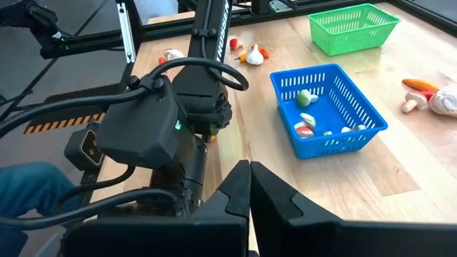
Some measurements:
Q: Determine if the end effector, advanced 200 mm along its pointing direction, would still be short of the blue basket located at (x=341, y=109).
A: Yes
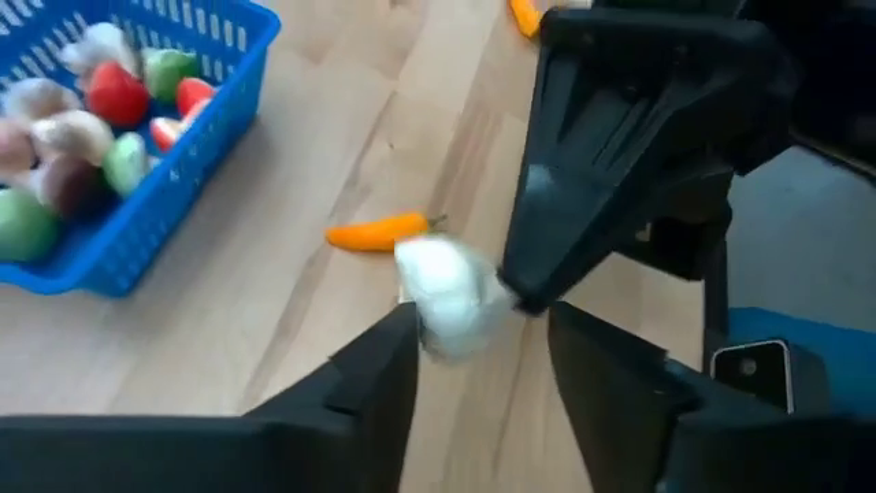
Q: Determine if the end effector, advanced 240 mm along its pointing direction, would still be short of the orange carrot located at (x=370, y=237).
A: No
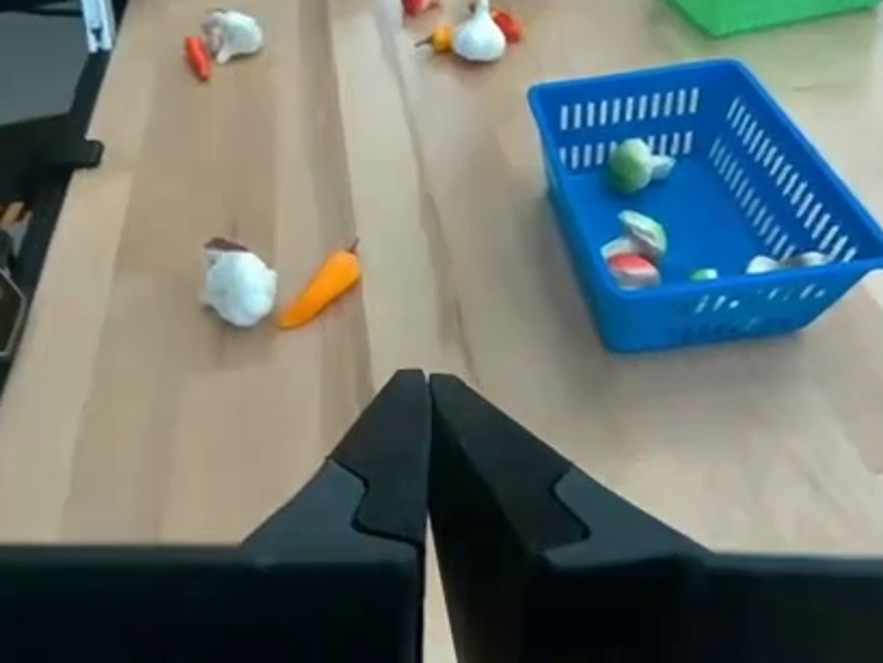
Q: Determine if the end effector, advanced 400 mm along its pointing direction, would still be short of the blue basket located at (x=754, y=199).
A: No
